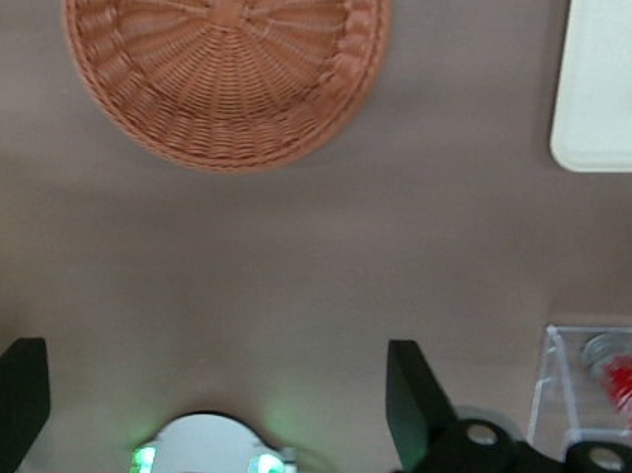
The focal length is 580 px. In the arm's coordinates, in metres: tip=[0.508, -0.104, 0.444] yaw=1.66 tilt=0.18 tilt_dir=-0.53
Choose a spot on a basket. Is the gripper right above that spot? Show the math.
Basket: pixel (228, 3)
Where the gripper would land: (294, 82)
Offset right in the picture ≈ -0.062 m
Offset up in the picture ≈ 0.075 m
Picture right, in the arm's axes = (cos(yaw), sin(yaw)) = (cos(1.66), sin(1.66)) = (-0.089, 0.996)
Picture up, in the arm's axes = (-sin(yaw), cos(yaw)) = (-0.996, -0.089)
Move = offset right × picture right + offset up × picture up = -0.062 × (-0.089, 0.996) + 0.075 × (-0.996, -0.089) = (-0.069, -0.068) m
Goal = tip + move = (0.508, -0.104) + (-0.069, -0.068) = (0.439, -0.172) m
Length of the move = √((-0.069)² + (-0.068)²) = 0.097 m
Lined up (within 0.02 m)? 0.097 ≥ 0.02, so no
